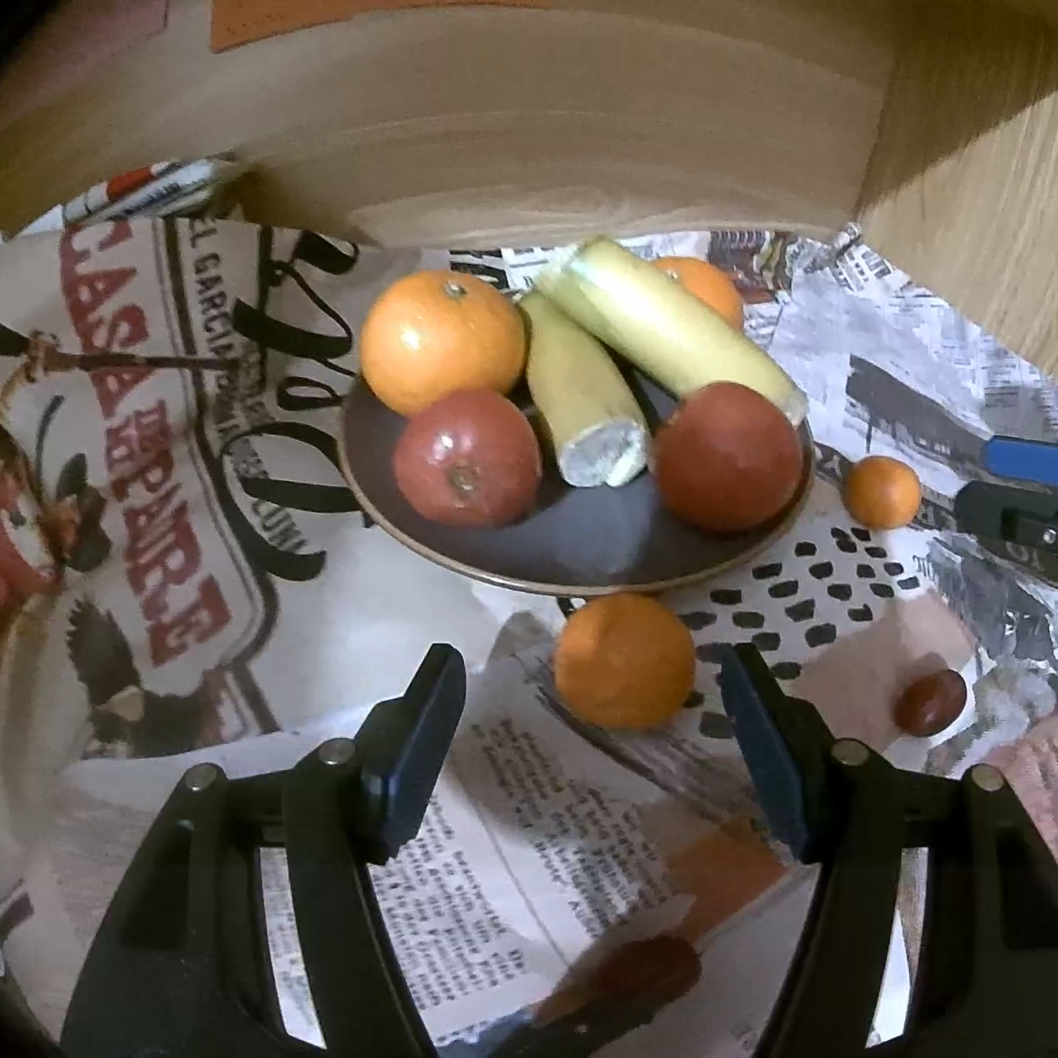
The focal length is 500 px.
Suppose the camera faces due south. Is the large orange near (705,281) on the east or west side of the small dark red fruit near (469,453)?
west
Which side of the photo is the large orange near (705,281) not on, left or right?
left
